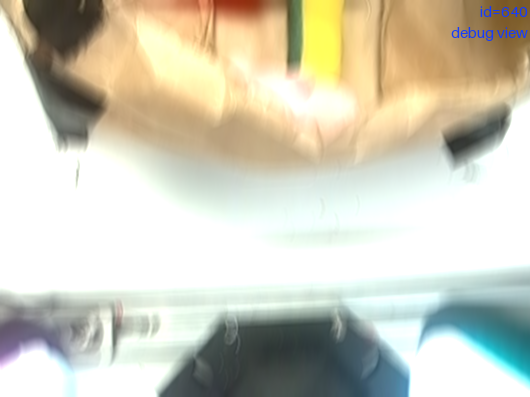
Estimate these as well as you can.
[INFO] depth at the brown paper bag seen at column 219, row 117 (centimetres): 16.4
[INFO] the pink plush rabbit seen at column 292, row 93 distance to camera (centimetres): 24.8
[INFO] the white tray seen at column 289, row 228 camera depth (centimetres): 28.5
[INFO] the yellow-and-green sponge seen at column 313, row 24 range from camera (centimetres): 25.5
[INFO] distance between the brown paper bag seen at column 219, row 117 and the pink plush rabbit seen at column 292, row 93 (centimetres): 9.3
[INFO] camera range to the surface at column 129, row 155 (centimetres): 28.1
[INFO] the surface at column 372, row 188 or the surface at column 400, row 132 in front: surface at column 400, row 132
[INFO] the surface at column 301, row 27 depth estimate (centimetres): 25.6
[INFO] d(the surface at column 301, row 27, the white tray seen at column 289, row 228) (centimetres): 11.5
